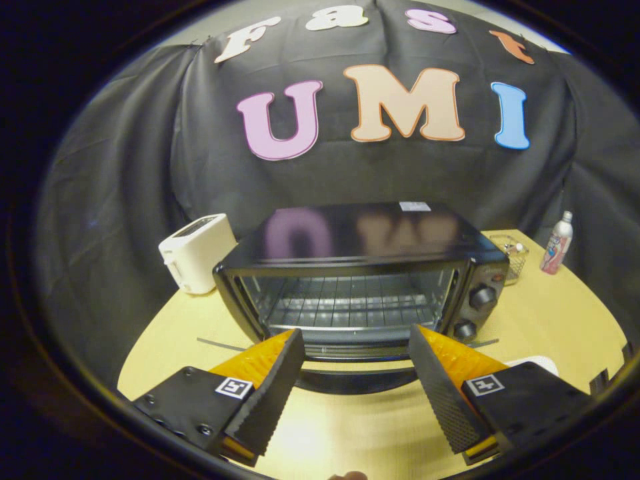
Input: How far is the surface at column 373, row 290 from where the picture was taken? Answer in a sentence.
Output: It's 35.4 cm away.
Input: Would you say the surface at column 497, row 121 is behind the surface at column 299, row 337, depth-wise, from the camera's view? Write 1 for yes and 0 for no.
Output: 1
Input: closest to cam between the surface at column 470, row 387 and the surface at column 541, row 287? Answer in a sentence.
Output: The closer one is the surface at column 470, row 387.
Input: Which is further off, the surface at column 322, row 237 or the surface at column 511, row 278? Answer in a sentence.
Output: The surface at column 511, row 278 is further away.
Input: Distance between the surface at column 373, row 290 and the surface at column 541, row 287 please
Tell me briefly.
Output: Best guess: 40.1 cm.
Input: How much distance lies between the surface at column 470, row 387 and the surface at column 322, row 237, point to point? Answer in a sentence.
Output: The distance is about 22.6 cm.
